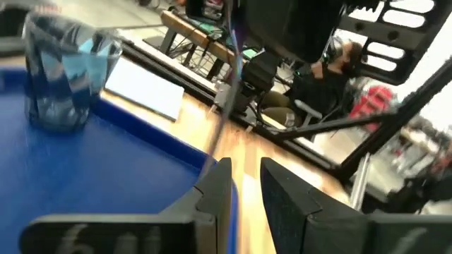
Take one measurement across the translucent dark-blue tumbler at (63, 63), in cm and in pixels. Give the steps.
True span ≈ 13.1 cm
Endpoints: (41, 126), (78, 22)
Span in pixels = sqrt((78 - 41)^2 + (126 - 22)^2) = 110 px
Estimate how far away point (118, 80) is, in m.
0.44
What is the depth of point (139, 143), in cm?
34.0
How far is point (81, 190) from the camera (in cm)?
23.6
